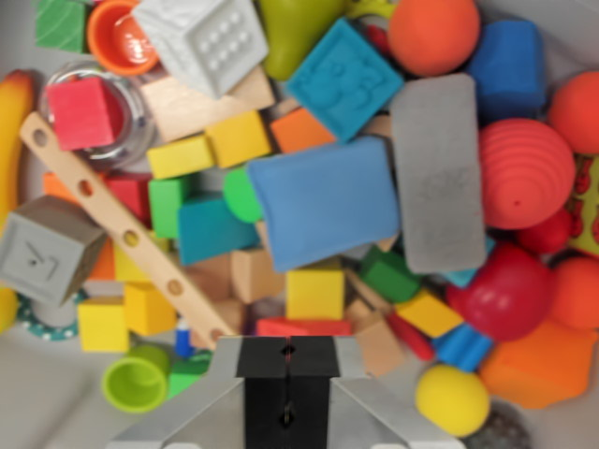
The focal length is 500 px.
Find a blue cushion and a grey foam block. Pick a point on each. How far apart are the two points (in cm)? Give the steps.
Blue cushion: pixel (328, 198), depth ≈ 31.7 cm
Grey foam block: pixel (433, 111), depth ≈ 30.7 cm
Offset in the image plane ≈ 8.3 cm
Depth offset = 31.7 − 30.7 = 1.0 cm
Total distance = √(offset in the image plane² + depth offset²) = √(8.3² + 1.0²) = 8.4 cm
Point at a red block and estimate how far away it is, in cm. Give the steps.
Location: (86, 109)
Edges: (80, 81), (93, 146)
Span in the image = √((93 − 80)² + (146 − 81)²) = 66 px
Physical span ≈ 4.2 cm
Depth = focal length × physical span / span in the image = 500 × 4.2 / 66 = 31.8 cm
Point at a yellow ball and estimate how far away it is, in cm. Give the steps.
Location: (452, 397)
Edges: (419, 382), (487, 416)
Span in the image = √((487 − 419)² + (416 − 382)²) = 76 px
Physical span ≈ 5.8 cm
Depth = focal length × physical span / span in the image = 500 × 5.8 / 76 = 38.2 cm
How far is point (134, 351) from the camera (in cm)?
41.1
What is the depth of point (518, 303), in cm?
34.1
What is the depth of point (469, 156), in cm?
30.6
